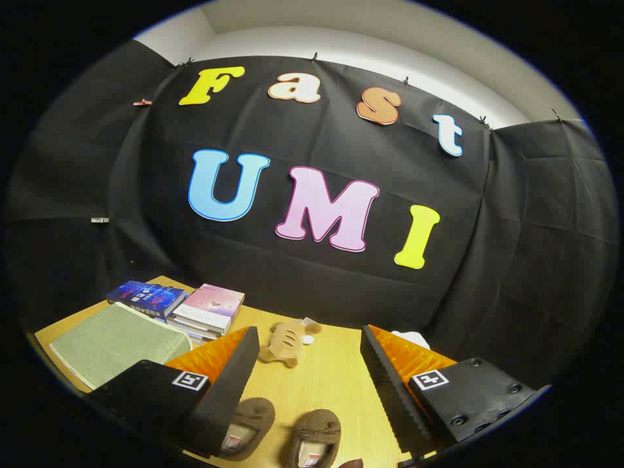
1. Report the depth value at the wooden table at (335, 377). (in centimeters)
roughly 46 centimeters
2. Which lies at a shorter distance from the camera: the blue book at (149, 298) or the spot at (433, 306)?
the blue book at (149, 298)
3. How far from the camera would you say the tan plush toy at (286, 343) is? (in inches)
roughly 20 inches
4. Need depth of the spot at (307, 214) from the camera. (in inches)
roughly 33 inches
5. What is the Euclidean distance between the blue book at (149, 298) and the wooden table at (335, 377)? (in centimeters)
roughly 64 centimeters
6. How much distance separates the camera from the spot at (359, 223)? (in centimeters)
roughly 84 centimeters
